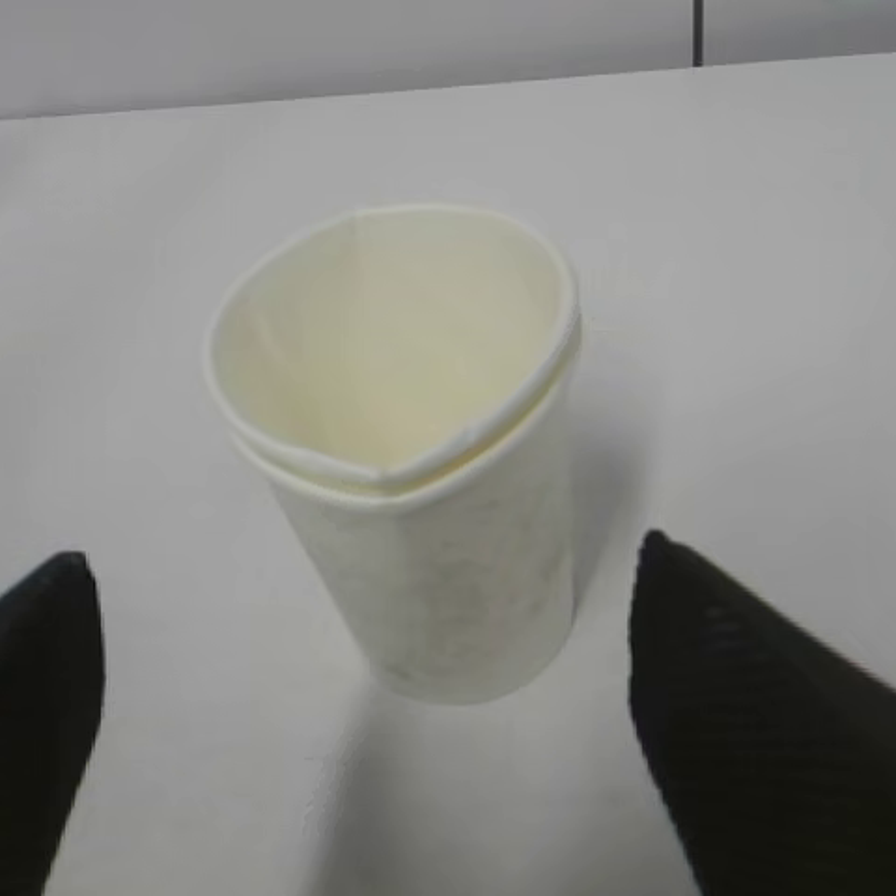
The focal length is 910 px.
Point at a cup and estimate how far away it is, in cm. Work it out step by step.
Location: (389, 363)
Edges: (383, 682), (396, 208)
Size in pixels = √((396 − 383)² + (682 − 208)²) = 474 px
True size ≈ 10.7 cm
Distance from the camera = focal length × true size ÷ size in pixels = 910 × 10.7 ÷ 474 = 20.5 cm
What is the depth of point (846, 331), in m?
0.266
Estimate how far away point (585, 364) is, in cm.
28.1
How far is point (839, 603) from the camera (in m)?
0.204
